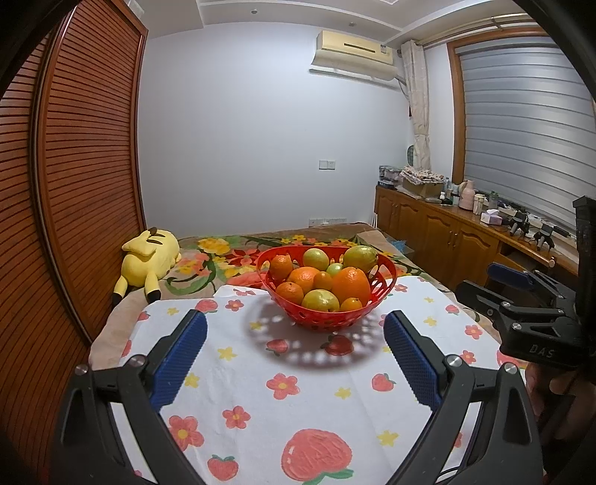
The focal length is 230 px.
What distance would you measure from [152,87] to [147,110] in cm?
24.6

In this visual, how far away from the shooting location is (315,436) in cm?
19.9

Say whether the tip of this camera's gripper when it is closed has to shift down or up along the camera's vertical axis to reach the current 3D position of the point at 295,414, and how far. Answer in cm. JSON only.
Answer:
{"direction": "down", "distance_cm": 17.3}

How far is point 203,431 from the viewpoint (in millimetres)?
190

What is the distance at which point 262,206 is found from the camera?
2.18 metres

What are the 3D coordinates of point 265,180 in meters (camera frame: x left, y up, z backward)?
(0.290, 0.626, -2.086)

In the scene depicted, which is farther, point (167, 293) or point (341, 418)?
point (167, 293)

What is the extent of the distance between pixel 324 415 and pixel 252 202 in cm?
206.8

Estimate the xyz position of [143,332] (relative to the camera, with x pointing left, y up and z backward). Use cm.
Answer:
(27.9, -15.7, -33.0)

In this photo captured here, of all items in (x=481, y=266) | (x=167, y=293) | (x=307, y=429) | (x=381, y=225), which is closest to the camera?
(x=307, y=429)

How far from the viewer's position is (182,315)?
393mm

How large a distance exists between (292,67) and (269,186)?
1221mm

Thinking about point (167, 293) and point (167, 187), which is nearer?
point (167, 293)

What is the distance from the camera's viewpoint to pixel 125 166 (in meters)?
0.85

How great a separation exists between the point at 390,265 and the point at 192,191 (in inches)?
79.92

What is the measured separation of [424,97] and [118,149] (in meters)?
2.49

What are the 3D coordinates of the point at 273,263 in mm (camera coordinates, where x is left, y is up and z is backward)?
(41, -29, -407)

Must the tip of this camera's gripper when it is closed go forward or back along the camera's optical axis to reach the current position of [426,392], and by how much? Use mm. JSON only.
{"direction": "back", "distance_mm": 67}

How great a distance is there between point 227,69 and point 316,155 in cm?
123.1

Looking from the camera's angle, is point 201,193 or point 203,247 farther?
point 201,193

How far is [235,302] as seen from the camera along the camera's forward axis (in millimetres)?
445

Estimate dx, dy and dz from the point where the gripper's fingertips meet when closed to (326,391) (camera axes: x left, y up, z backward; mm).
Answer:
(-40, -159, -131)

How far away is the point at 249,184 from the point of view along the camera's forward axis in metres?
2.07

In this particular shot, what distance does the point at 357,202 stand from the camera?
2.38 m

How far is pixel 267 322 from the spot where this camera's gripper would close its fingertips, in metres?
0.29

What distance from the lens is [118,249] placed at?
801mm

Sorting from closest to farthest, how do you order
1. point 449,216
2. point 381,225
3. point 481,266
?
point 481,266 < point 449,216 < point 381,225
